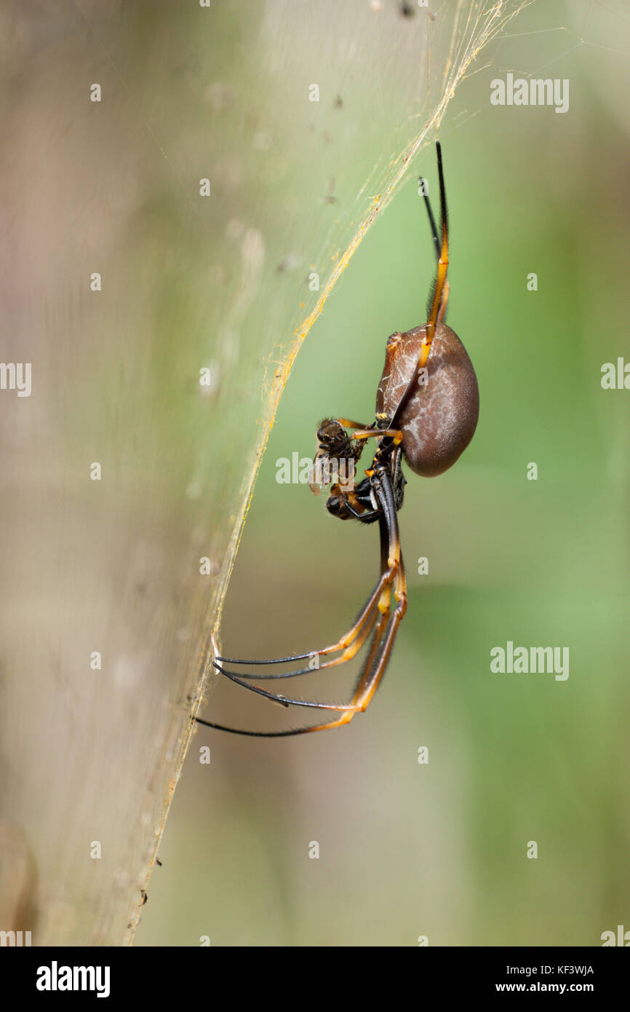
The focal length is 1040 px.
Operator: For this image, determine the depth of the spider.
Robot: Approximately 3.8 inches.
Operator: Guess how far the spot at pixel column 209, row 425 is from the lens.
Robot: Approximately 3.1 inches.
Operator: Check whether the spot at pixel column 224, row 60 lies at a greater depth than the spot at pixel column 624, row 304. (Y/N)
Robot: N.
